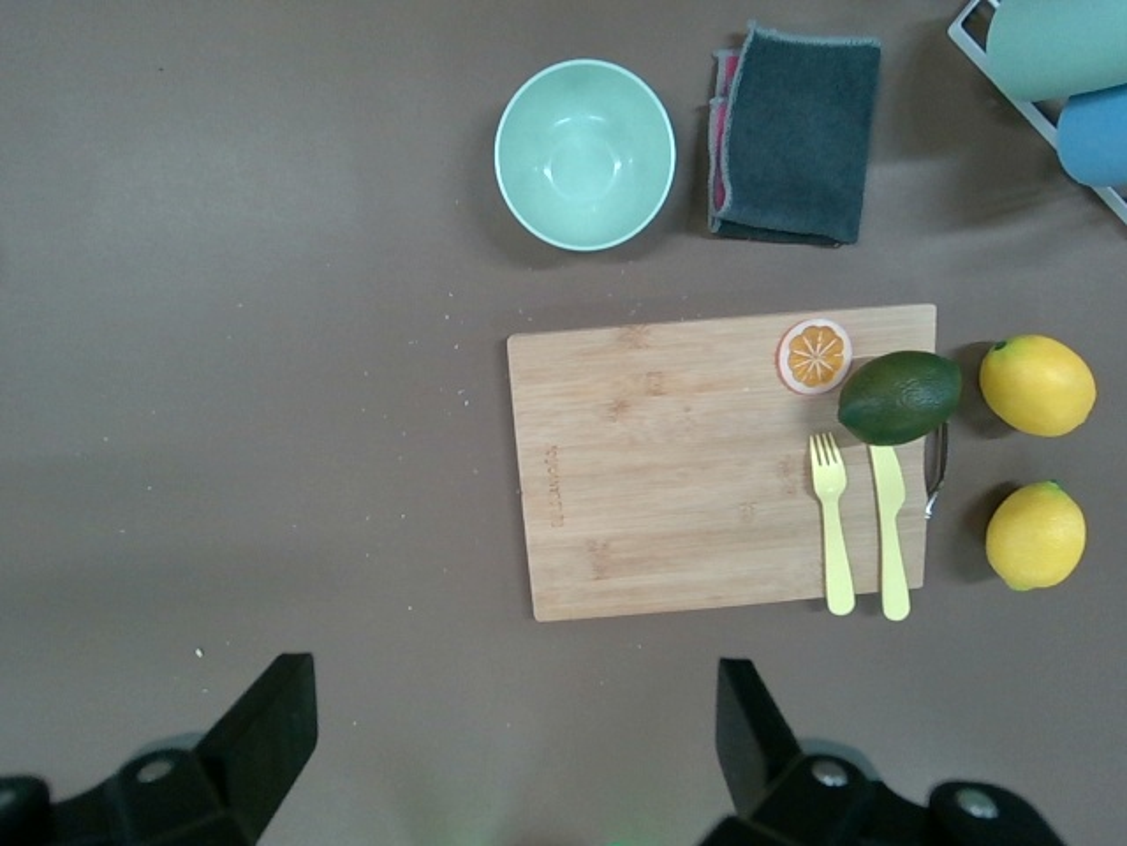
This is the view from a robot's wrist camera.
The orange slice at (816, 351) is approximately 0.057 m in width.
